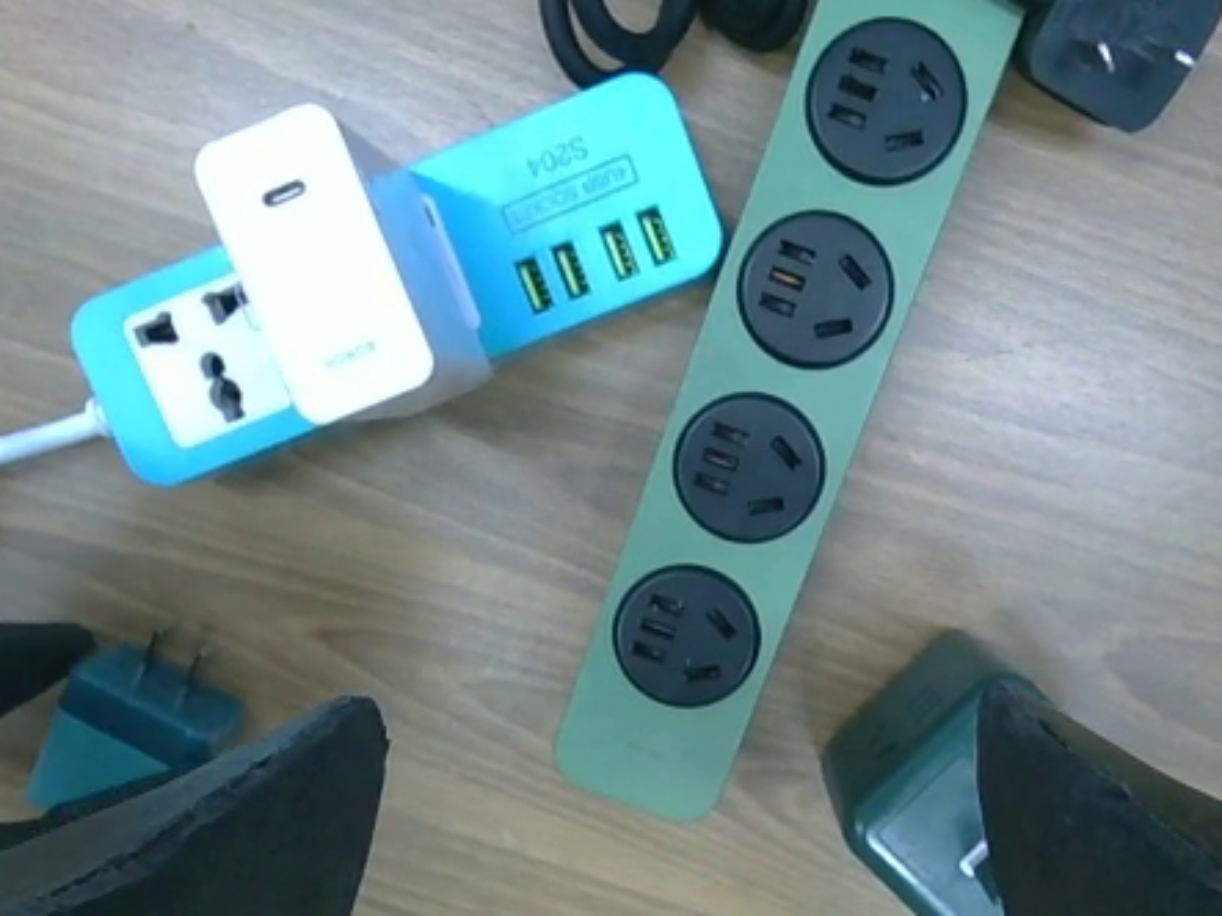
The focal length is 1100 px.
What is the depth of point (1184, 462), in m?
0.289
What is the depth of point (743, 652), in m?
0.270
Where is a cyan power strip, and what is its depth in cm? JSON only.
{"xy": [577, 211], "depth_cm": 25.3}
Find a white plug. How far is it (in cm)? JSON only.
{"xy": [332, 238], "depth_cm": 20.1}
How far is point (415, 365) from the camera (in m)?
0.205
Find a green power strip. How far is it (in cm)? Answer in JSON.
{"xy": [903, 64], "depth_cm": 24.4}
